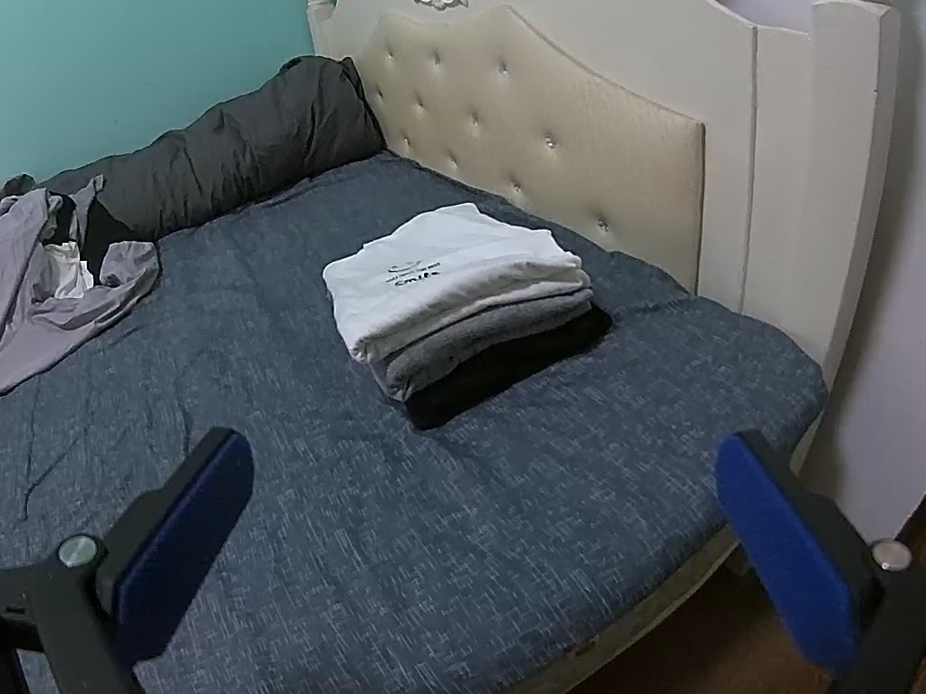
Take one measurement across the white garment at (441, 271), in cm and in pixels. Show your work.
True size ≈ 22.3 cm
Edge pixels: (333, 310), (550, 233)
Size in the image = √((550 - 333)² + (310 - 233)²) = 230 px
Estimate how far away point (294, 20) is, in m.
1.276
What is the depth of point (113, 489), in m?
0.468
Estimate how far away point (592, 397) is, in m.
0.481
